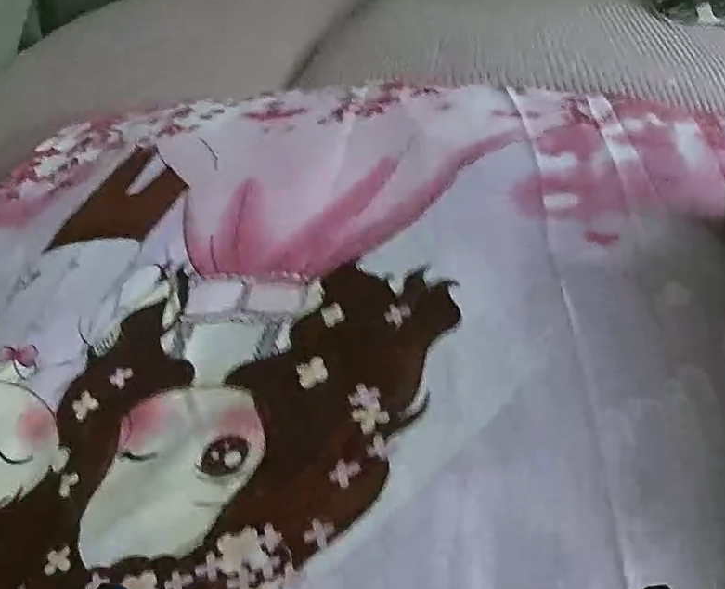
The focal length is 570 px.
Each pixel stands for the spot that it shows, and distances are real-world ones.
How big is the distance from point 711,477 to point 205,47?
0.641m

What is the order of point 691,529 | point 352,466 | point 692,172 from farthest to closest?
point 692,172, point 352,466, point 691,529

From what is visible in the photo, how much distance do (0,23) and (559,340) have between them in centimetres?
128.6

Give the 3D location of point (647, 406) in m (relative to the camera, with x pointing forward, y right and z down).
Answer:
(0.195, 0.109, 0.038)

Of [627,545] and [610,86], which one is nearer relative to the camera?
[627,545]

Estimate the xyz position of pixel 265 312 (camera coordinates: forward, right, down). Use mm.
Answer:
(261, -45, 8)

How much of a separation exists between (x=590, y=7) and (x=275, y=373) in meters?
0.475

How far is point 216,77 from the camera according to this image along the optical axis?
21.33 inches

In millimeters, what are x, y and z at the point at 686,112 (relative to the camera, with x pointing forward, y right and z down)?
(342, 221, -140)

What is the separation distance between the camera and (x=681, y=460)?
17.8cm

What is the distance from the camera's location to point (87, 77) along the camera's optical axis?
636 millimetres

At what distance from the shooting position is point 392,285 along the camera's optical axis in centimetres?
26.0

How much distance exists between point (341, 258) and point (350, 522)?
0.134m

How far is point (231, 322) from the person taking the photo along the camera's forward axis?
0.853 ft

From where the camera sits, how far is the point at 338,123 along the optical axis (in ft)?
1.222

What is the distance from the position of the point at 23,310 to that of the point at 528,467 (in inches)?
10.79

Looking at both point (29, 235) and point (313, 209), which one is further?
point (29, 235)

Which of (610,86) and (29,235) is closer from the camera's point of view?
(29,235)

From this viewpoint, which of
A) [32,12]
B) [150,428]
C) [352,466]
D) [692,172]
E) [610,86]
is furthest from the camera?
[32,12]

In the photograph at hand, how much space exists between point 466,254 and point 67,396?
0.665 ft

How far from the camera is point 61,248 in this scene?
31.6cm

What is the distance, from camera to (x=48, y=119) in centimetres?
58.6

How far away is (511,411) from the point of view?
0.672 feet
